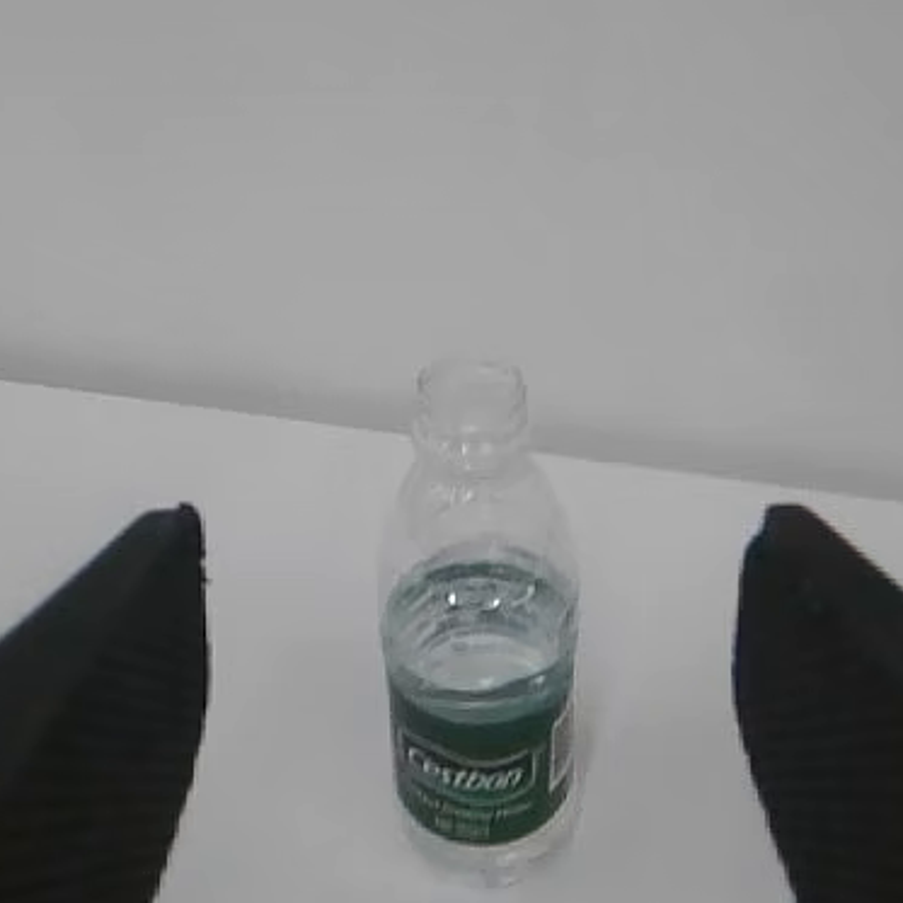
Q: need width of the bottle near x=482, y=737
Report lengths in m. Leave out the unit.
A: 0.057
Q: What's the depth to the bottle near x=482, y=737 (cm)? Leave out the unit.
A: 33.8
